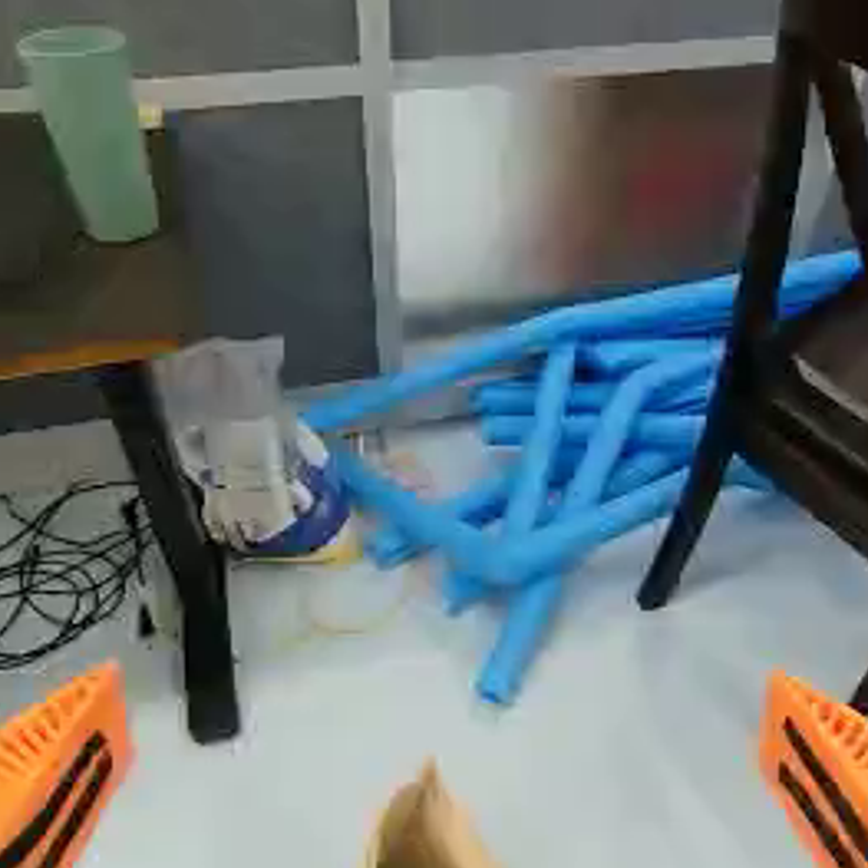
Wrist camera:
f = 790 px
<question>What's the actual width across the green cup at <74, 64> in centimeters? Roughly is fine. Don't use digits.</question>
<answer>Eight centimetres.</answer>
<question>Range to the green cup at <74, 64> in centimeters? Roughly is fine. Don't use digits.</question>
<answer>Sixty-six centimetres.</answer>
